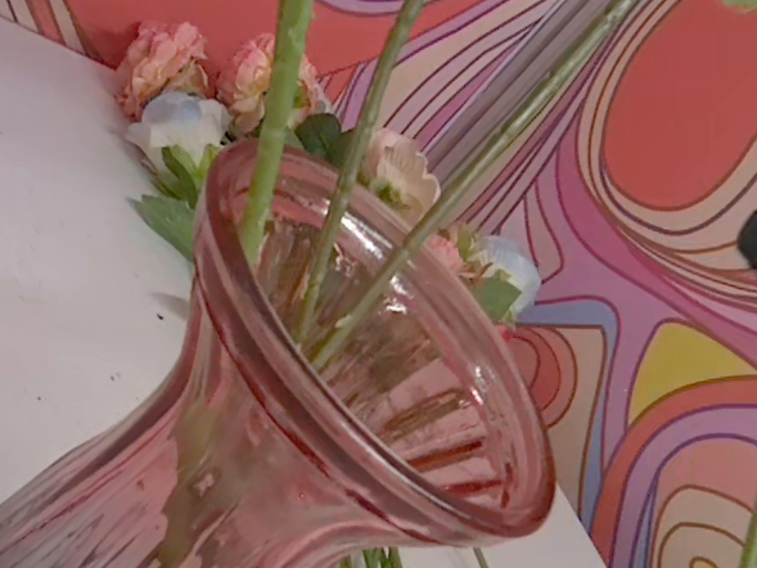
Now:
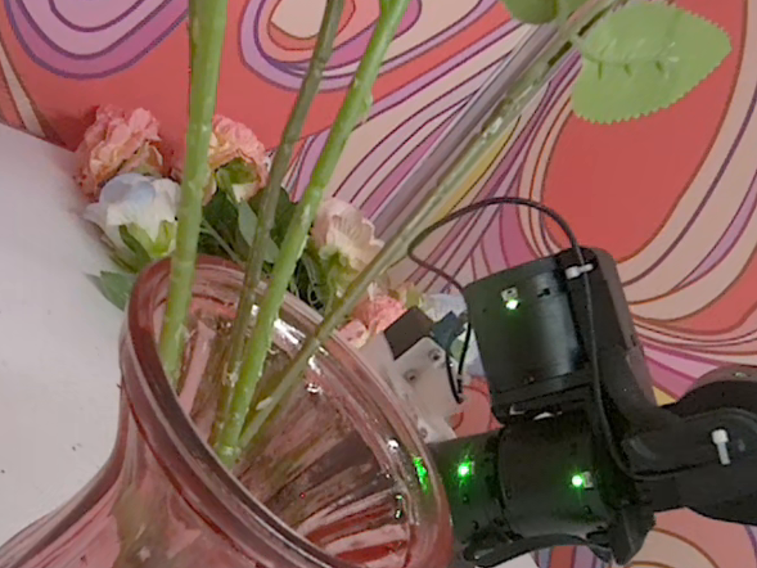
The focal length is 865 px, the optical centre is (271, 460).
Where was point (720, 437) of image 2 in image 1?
moved
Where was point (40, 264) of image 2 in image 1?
[79, 184]
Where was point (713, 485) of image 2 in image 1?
moved
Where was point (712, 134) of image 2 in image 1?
out of view
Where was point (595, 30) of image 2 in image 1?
out of view
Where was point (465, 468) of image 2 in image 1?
hidden
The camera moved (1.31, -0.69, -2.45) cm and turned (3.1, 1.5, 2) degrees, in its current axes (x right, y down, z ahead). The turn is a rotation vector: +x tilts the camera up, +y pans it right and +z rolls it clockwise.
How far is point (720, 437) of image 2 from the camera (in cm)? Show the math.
In image 1: it moved, so can't triangulate
Depth by eye: about 35.8 cm
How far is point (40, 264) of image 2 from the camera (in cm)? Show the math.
In image 1: (79, 184)
Lens distortion: small, but non-square pixels can throw off triangulation
Depth by eye: about 57.3 cm
